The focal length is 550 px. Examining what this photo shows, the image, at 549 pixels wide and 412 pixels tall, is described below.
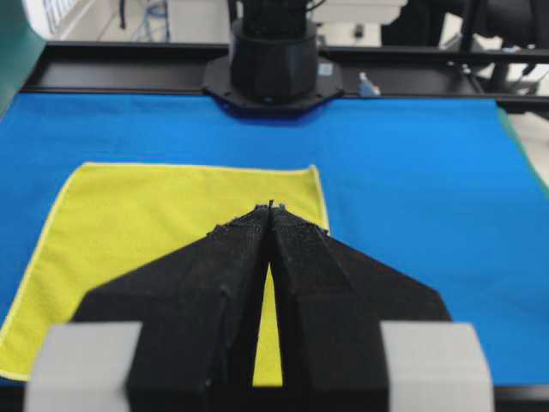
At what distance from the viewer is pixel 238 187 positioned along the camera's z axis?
59.7 cm

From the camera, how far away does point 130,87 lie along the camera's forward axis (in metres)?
0.778

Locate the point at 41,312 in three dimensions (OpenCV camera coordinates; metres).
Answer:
(-0.039, 0.019, 0.094)

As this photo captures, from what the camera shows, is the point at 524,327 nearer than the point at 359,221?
Yes

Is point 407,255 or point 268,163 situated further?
point 268,163

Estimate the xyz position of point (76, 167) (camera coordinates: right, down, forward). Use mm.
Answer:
(-216, -40, 627)

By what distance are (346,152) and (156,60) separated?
0.371 m

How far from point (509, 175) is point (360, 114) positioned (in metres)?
0.202

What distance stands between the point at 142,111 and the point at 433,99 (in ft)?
1.313

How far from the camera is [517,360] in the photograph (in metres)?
0.088

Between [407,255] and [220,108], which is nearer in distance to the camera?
[407,255]

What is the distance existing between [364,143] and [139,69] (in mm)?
373

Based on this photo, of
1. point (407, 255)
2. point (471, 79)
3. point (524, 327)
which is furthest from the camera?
point (471, 79)

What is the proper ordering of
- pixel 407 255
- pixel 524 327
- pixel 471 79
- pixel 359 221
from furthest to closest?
1. pixel 471 79
2. pixel 359 221
3. pixel 407 255
4. pixel 524 327

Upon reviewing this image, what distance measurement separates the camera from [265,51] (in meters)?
0.687

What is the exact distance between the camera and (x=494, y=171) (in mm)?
633

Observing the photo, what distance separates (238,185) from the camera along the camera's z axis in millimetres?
600

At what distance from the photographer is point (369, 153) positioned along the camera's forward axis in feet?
2.165

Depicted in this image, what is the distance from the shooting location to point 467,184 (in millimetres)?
616

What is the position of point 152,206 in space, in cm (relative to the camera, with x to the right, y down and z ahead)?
(-11.7, 0.4, 56.9)

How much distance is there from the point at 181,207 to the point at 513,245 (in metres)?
0.335

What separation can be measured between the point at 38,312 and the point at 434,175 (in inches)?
23.09

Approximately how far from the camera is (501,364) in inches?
3.58
